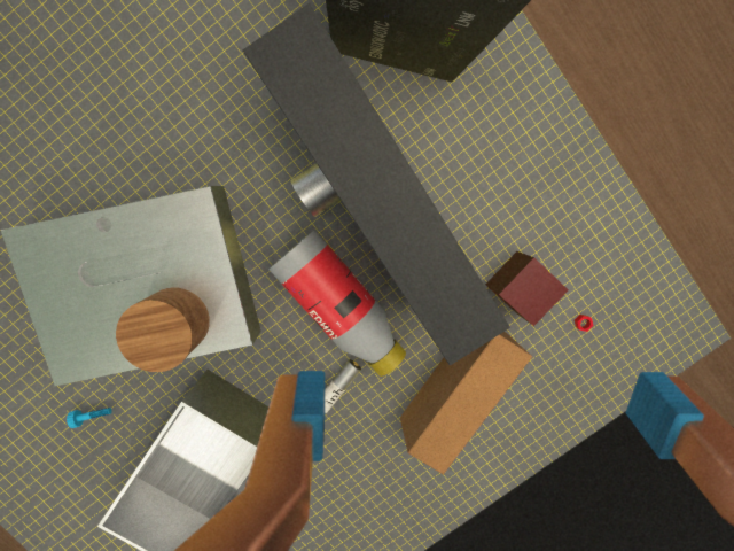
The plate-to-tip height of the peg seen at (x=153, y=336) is 42 millimetres.
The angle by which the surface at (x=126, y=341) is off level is 0°.
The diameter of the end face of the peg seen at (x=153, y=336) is 51 millimetres.
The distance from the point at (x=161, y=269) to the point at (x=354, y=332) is 156 millimetres.
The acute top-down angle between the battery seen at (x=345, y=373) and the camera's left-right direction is 52°.
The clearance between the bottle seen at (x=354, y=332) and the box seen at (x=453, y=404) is 38 millimetres.
